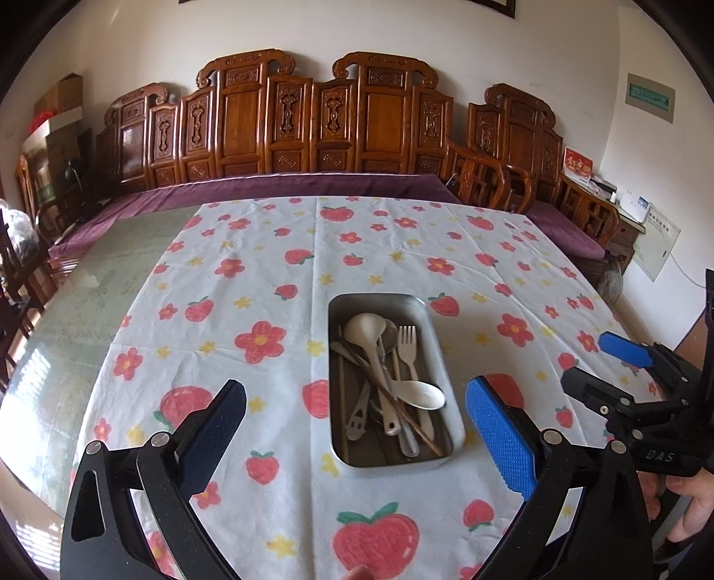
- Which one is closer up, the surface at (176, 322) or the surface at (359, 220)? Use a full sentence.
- In the comparison between the surface at (176, 322) and the surface at (359, 220), the closer to the camera is the surface at (176, 322).
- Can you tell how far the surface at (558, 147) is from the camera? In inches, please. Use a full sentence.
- The estimated depth of the surface at (558, 147) from the camera is 45.6 inches.
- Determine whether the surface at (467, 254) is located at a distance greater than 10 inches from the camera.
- yep
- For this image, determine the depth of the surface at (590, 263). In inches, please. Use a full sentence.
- The surface at (590, 263) appears at a camera distance of 37.8 inches.
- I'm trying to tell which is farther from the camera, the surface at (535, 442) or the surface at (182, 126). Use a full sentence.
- When the surface at (535, 442) and the surface at (182, 126) are compared by camera distance, the farther is the surface at (182, 126).
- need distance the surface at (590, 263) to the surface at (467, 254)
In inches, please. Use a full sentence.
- The surface at (590, 263) and the surface at (467, 254) are 39.0 inches apart.
